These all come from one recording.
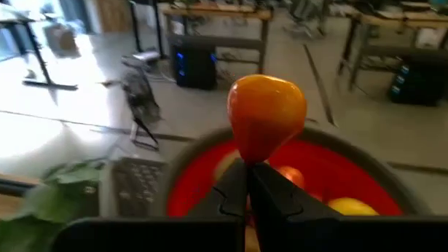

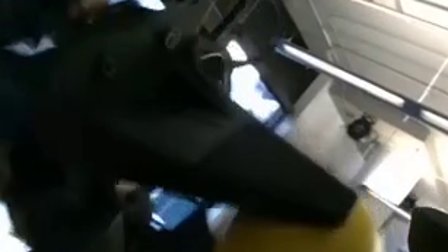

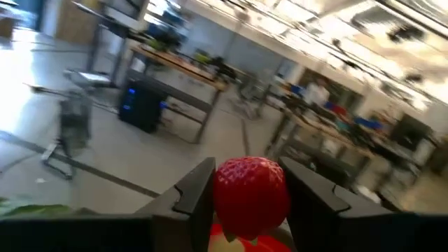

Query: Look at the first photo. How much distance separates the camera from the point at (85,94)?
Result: About 9.3 feet from the camera.
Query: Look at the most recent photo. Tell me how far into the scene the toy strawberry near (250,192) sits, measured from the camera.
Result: 0.3 feet or so.
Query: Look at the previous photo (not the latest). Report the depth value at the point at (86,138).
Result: Looks like 0.4 feet.
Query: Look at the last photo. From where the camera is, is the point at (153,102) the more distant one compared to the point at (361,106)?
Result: Nope.
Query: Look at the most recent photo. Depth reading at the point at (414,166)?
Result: Estimated at 13.8 feet.
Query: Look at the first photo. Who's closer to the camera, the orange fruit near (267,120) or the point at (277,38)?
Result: That would be the orange fruit near (267,120).
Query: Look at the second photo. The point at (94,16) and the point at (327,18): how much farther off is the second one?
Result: The point at (327,18) is farther by 14.4 feet.
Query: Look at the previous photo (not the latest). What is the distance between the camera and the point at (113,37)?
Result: The point at (113,37) sits about 0.4 feet away.
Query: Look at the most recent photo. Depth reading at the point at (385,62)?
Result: Estimated at 14.1 feet.
